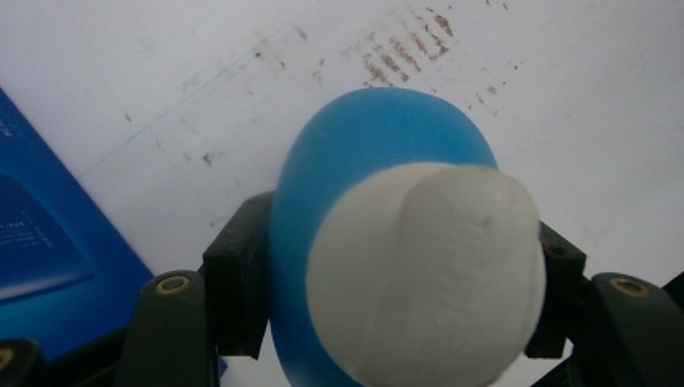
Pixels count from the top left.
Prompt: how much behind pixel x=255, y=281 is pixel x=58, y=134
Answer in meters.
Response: 0.148 metres

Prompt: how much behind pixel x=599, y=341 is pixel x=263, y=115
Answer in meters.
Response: 0.167 metres

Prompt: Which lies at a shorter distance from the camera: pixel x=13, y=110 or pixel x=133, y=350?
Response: Pixel x=133, y=350

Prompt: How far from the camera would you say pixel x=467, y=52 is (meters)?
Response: 0.234 metres

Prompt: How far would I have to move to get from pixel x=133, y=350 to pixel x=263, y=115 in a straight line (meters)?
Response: 0.193 metres

